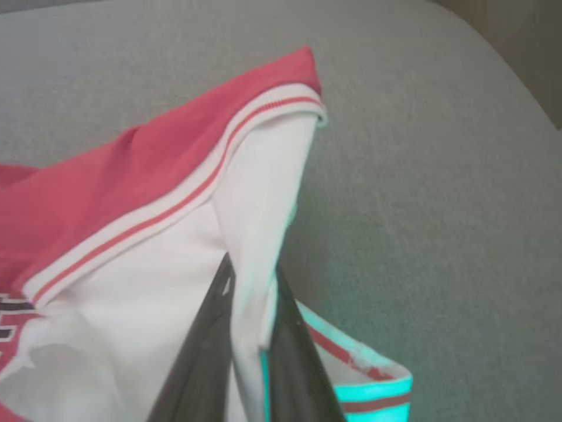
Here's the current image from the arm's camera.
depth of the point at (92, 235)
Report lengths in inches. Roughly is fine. 5
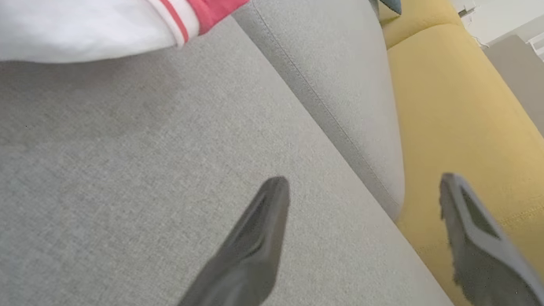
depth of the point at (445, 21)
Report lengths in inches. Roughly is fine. 61
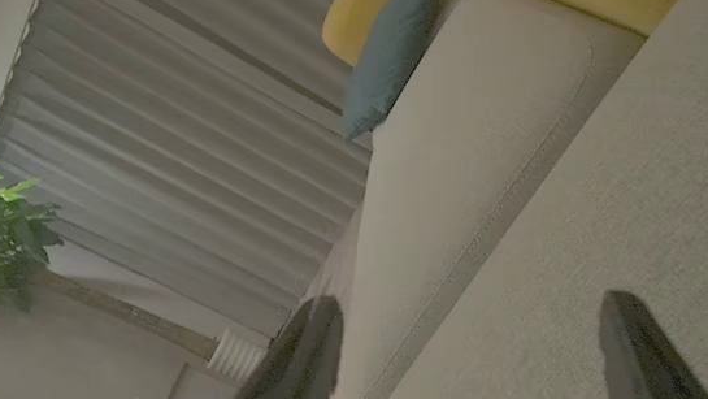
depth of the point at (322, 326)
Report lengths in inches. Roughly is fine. 4
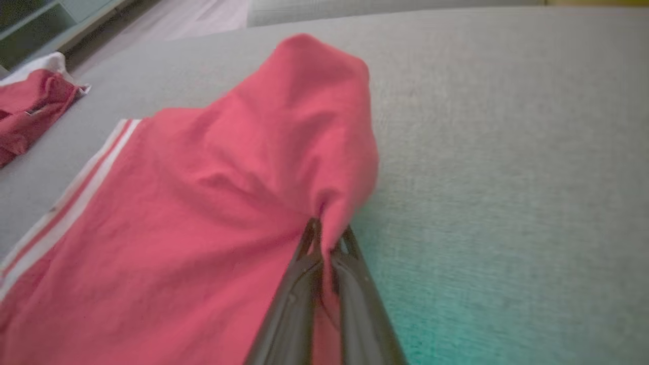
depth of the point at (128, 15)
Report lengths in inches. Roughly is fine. 80
